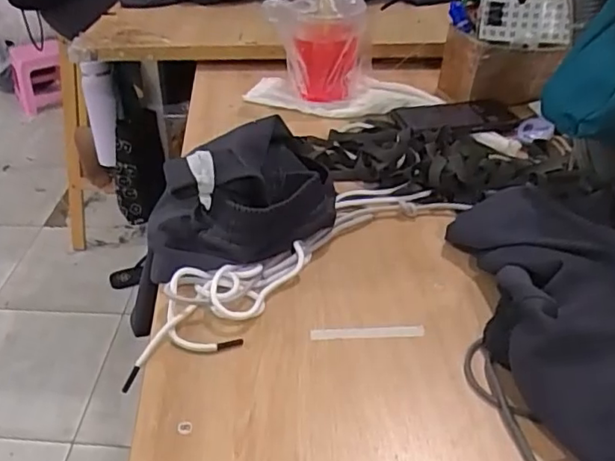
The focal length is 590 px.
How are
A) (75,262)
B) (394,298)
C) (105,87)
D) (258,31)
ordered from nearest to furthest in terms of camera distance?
1. (394,298)
2. (258,31)
3. (105,87)
4. (75,262)

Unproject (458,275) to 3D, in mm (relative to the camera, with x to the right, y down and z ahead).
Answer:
(145, 43, 597)

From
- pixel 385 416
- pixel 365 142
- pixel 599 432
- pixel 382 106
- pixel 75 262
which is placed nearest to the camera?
pixel 599 432

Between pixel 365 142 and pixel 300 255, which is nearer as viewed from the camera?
pixel 300 255

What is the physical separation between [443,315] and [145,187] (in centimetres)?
91.4

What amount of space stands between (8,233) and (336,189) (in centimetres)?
162.6

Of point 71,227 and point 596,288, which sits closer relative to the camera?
point 596,288

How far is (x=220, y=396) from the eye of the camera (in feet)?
1.549

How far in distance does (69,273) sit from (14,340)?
0.964ft

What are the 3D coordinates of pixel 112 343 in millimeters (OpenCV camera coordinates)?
(-511, 295, 1497)

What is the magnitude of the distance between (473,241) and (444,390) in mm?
167

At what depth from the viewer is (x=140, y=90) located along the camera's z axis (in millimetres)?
1356

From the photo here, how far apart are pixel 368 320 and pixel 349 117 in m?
0.406

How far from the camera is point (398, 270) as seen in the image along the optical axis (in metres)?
0.597

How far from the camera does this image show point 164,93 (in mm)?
1251

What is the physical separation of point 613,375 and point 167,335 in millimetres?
342

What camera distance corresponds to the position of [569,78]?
0.558m

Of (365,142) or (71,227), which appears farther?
(71,227)

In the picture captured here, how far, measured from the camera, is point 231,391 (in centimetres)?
47.7

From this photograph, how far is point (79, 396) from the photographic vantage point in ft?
4.544

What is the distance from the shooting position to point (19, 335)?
1.525m

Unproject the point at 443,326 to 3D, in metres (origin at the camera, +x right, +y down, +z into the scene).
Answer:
(0.118, 0.084, 0.543)

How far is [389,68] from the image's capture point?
1023 mm
